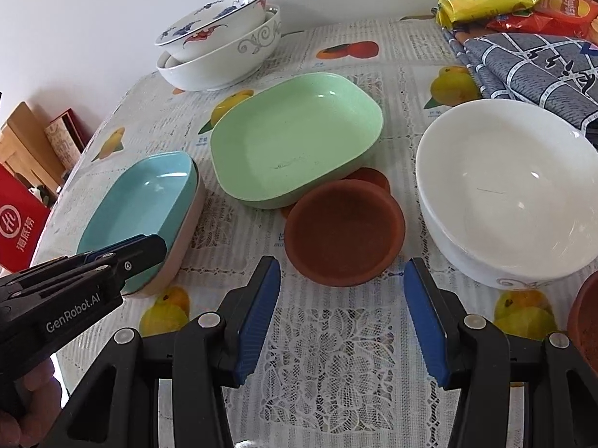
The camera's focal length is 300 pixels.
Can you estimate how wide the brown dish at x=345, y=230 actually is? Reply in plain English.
The brown dish at x=345, y=230 is roughly 72 millimetres across.

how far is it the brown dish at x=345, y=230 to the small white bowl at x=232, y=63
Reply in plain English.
distance from the brown dish at x=345, y=230 to the small white bowl at x=232, y=63 is roughly 261 millimetres

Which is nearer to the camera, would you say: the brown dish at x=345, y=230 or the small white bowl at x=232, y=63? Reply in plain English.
Out of the brown dish at x=345, y=230 and the small white bowl at x=232, y=63, closest to the camera is the brown dish.

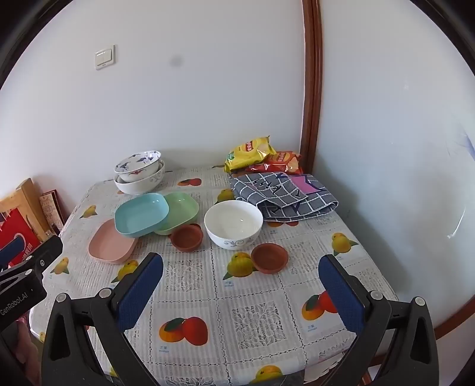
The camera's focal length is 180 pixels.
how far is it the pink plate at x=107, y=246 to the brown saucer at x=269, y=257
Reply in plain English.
distance from the pink plate at x=107, y=246 to the brown saucer at x=269, y=257 is roughly 394 millimetres

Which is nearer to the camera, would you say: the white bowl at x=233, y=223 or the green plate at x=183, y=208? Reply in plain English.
Out of the white bowl at x=233, y=223 and the green plate at x=183, y=208, closest to the camera is the white bowl.

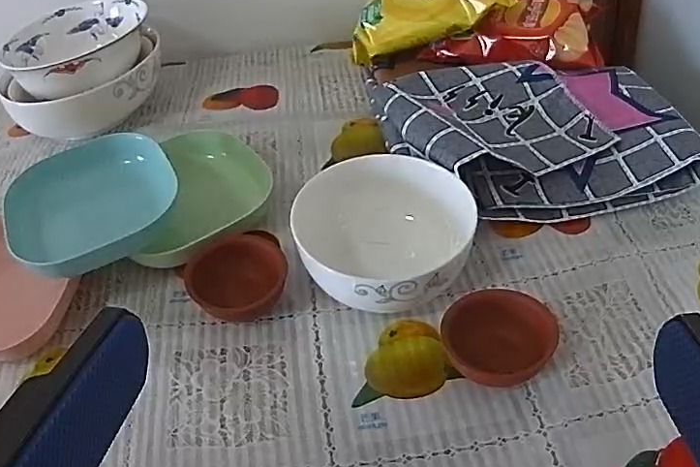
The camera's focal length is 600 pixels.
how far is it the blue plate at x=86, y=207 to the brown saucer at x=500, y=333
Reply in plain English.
distance from the blue plate at x=86, y=207 to the brown saucer at x=500, y=333 is roughly 330 millimetres

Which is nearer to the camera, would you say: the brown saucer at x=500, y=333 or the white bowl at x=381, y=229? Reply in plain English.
Out of the brown saucer at x=500, y=333 and the white bowl at x=381, y=229, closest to the camera is the brown saucer.

